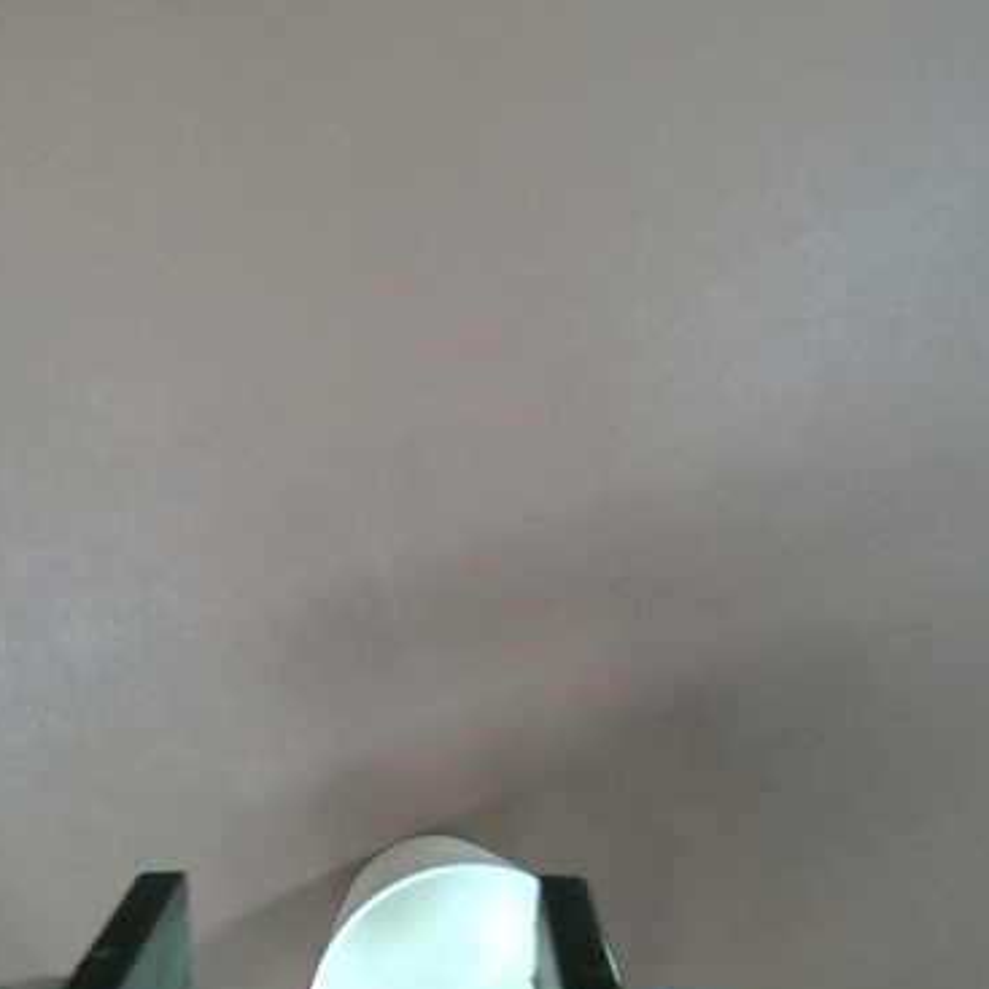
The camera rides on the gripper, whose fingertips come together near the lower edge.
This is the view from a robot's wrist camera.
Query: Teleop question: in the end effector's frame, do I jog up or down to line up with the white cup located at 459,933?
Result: down
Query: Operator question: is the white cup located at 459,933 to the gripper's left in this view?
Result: no
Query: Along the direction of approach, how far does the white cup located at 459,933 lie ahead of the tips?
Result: roughly 151 millimeters
